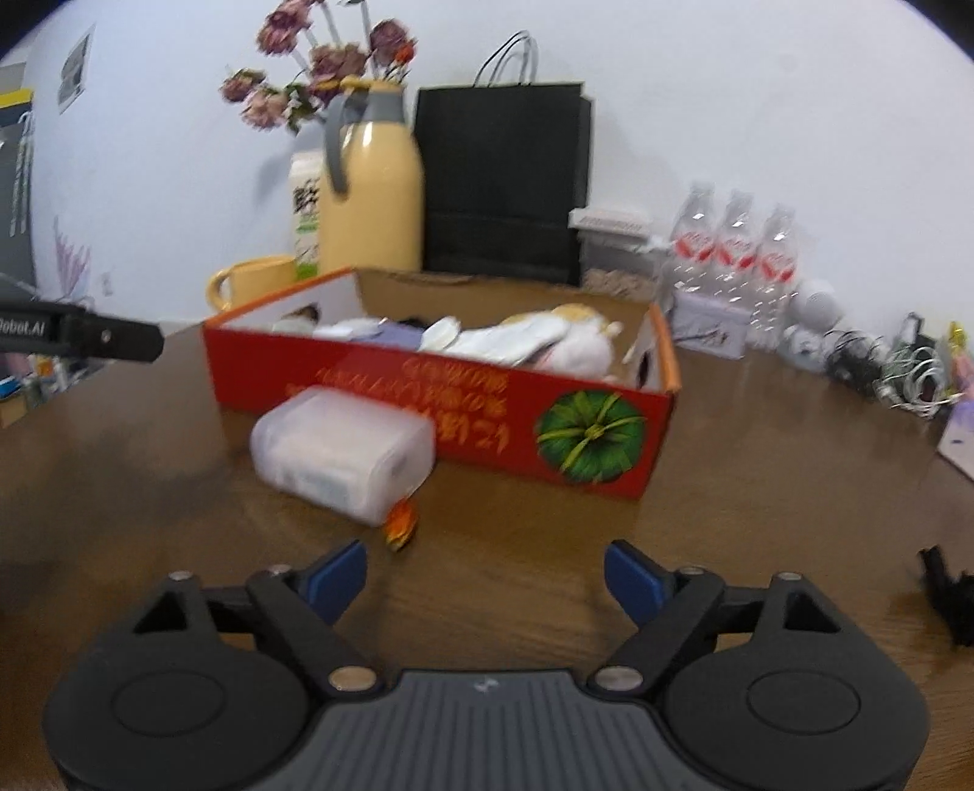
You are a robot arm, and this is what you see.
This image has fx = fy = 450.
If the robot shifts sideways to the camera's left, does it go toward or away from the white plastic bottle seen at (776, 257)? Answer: away from
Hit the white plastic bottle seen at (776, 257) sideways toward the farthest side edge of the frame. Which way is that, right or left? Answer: left
